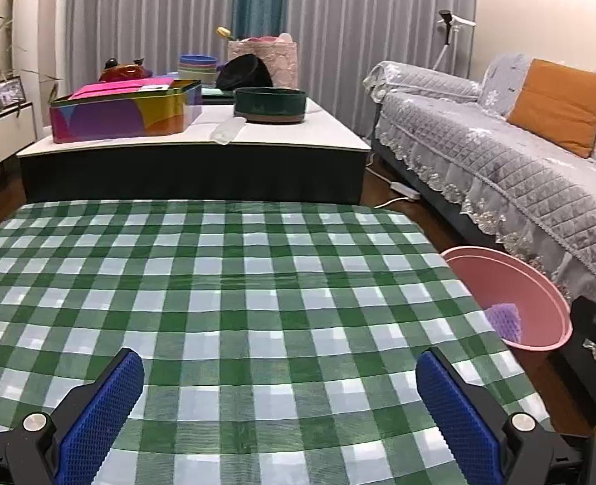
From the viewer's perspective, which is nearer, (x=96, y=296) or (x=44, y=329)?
(x=44, y=329)

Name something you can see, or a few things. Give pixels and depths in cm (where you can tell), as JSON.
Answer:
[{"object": "cloth", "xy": [225, 308], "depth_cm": 32.8}, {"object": "purple net", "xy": [502, 319]}]

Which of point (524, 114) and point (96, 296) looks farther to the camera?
point (524, 114)

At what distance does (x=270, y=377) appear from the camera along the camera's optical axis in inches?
10.31

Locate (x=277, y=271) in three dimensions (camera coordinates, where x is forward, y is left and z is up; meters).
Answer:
(0.388, 0.023, -0.033)

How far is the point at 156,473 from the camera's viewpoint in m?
0.175

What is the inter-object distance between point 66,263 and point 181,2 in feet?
7.152

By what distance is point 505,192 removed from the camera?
839 mm

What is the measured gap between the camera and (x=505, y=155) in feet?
2.745

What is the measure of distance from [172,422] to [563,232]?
838mm

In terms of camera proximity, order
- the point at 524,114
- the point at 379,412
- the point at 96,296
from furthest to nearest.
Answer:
the point at 524,114
the point at 96,296
the point at 379,412

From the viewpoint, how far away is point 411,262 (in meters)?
0.430

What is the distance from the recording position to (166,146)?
0.471m

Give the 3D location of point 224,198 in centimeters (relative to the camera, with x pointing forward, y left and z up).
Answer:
(52.5, 11.4, 7.0)

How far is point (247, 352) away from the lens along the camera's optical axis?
0.282 metres

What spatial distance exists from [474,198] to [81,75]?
2.468 meters

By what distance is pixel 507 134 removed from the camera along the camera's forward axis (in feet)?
3.310

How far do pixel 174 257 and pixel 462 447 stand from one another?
1.230 ft
